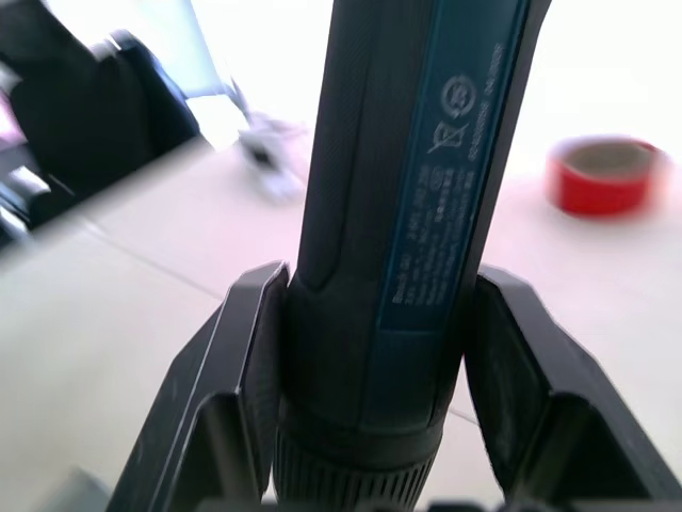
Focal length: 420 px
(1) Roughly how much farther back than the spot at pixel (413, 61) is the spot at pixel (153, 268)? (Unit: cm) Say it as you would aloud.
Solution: forty-five centimetres
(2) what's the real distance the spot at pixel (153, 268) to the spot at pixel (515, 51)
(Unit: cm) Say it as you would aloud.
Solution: fifty-two centimetres
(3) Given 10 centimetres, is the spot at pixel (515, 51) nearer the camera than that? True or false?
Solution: true
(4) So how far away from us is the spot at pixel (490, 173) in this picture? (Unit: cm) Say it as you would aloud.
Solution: seven centimetres
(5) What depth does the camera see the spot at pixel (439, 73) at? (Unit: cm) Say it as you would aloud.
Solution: six centimetres
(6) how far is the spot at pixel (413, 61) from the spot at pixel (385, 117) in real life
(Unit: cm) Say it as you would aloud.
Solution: one centimetre
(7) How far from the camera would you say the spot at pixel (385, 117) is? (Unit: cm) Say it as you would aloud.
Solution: six centimetres
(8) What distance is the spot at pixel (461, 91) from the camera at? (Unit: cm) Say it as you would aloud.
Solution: six centimetres
